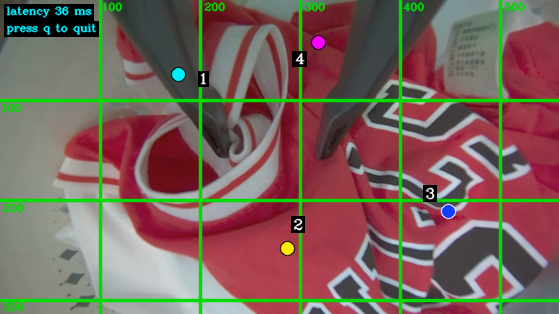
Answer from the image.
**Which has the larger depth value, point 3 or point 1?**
point 3

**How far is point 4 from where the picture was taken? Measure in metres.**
0.107 m

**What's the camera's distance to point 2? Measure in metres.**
0.085 m

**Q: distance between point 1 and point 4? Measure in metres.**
0.075 m

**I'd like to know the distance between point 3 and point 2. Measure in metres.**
0.071 m

